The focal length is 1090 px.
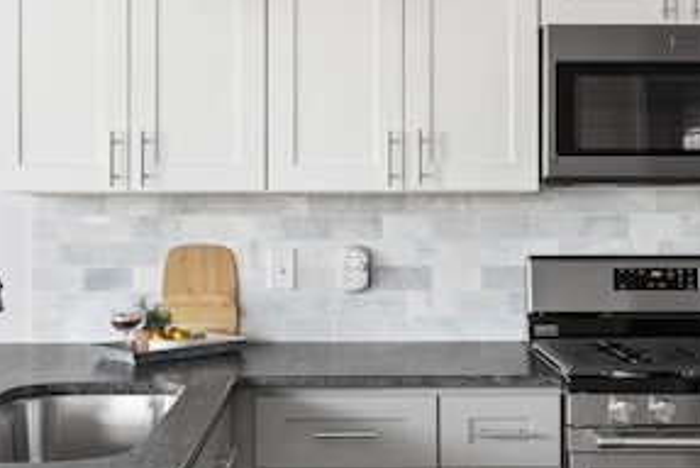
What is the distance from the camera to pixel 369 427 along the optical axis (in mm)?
2696

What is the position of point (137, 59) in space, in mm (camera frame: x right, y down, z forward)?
(-575, -474, 3071)

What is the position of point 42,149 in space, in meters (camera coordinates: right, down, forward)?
(-0.84, -0.23, 3.09)

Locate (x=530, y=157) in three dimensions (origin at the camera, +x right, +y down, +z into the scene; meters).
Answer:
(0.50, -0.21, 3.00)

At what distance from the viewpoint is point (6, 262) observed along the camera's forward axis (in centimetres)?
347

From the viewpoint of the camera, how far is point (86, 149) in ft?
10.1

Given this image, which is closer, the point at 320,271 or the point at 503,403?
the point at 503,403

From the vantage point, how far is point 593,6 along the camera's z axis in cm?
298

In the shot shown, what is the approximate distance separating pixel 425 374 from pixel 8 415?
0.97 metres

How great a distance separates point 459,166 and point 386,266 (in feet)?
1.53

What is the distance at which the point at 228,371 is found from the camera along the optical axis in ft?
9.10

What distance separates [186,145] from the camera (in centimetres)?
307

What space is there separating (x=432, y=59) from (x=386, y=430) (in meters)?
1.03

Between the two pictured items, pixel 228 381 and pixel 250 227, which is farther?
pixel 250 227

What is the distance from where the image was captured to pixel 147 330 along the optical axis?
120 inches

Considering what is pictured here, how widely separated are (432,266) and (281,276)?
1.51 feet

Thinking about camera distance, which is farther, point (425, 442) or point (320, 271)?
point (320, 271)

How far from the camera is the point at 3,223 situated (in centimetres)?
347

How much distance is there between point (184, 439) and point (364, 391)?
858 millimetres

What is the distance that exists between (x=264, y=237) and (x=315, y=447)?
0.86 metres

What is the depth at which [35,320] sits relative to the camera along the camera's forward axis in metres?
3.41
